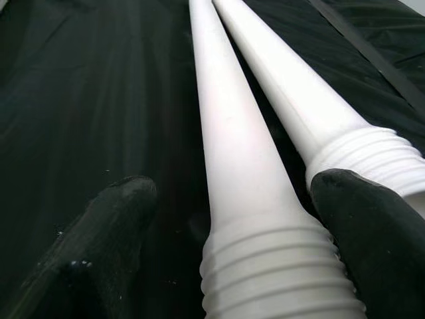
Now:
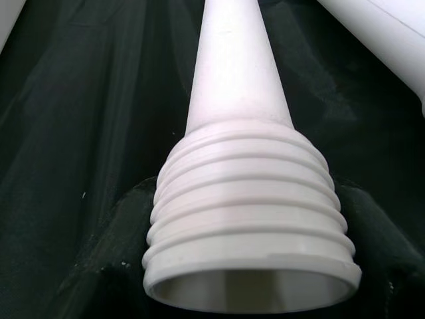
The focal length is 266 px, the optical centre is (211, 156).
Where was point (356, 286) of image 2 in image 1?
on the gripper
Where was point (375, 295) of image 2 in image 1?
on the gripper
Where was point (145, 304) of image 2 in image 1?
on the gripper
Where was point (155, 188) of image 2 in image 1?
on the gripper
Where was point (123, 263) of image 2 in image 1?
on the gripper
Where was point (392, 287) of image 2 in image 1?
on the gripper
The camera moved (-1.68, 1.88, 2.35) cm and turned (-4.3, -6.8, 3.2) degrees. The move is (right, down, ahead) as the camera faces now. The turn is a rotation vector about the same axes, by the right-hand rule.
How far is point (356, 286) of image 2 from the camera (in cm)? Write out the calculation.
In image 1: it moves with the camera, so can't triangulate
Depth ≈ 5.8 cm
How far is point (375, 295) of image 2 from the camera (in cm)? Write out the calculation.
In image 1: it moves with the camera, so can't triangulate
Depth ≈ 5.8 cm
